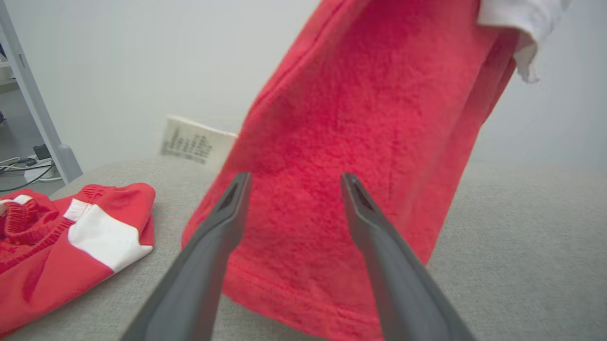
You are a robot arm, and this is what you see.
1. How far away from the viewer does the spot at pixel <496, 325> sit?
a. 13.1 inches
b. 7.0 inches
b
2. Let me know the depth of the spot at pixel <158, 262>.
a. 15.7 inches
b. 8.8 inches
b
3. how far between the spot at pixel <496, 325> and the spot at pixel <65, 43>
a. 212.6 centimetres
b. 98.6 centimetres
b
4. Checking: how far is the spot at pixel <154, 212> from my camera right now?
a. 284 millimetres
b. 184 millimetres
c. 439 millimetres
a
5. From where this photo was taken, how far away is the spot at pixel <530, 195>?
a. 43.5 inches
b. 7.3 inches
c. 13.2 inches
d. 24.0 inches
c
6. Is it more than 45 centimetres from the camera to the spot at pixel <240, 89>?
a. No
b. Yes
b
